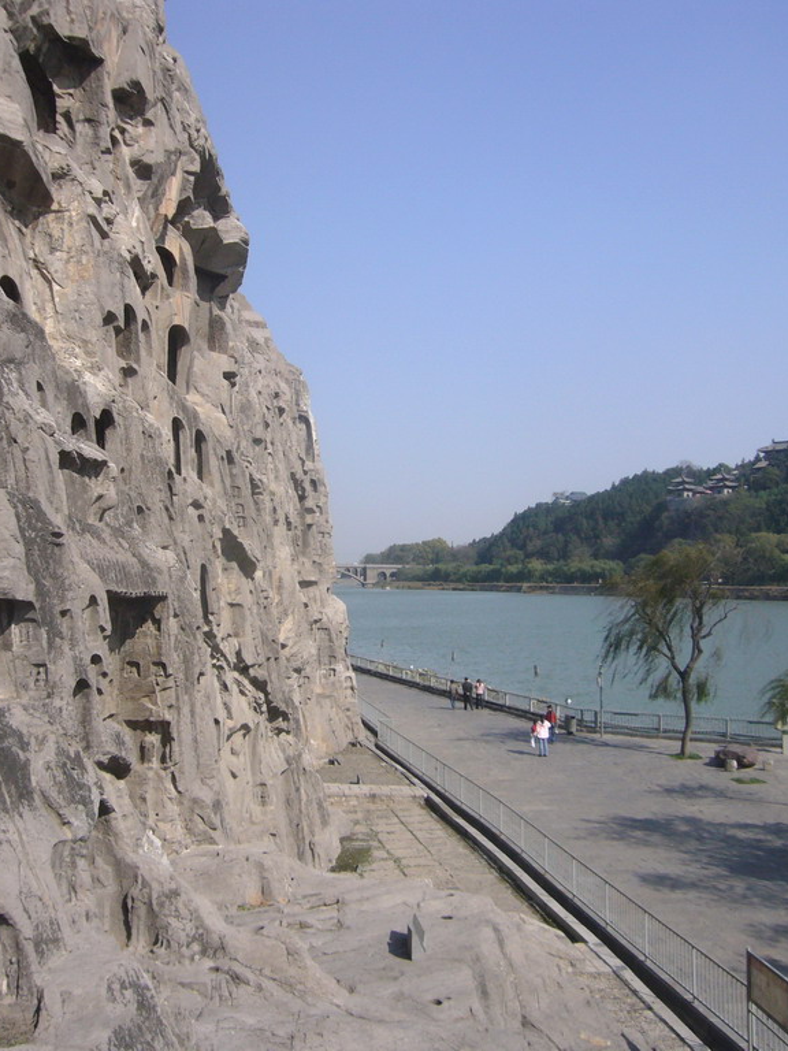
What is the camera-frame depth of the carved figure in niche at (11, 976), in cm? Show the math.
Edges: (12, 954), (12, 997)
Physical size across the line of sight ~ 31.3 cm
Size in the image = 997 - 954 = 43 px
Focal length ~ 1020 px
Distance from the camera = focal length * physical size / size in the image = 1020 * 31.3 / 43 = 742.5 cm
